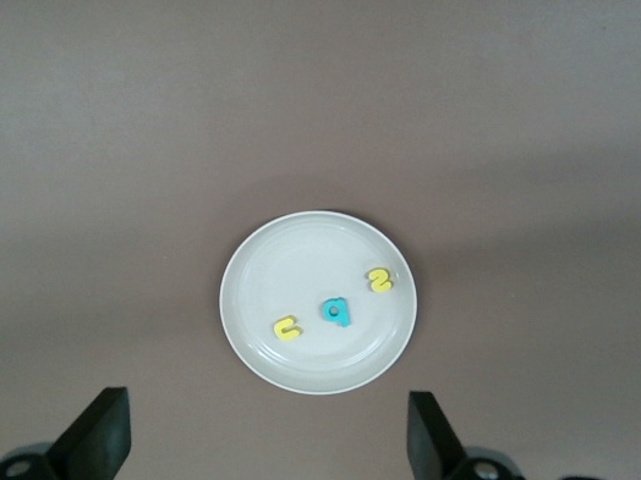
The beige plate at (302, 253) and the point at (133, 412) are 276 mm apart.
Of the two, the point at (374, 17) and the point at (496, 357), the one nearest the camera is the point at (374, 17).
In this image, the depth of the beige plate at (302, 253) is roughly 485 mm.
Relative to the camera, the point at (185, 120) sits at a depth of 456 mm.
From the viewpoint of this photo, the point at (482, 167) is 464 mm away.
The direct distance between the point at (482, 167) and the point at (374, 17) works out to 175 mm.
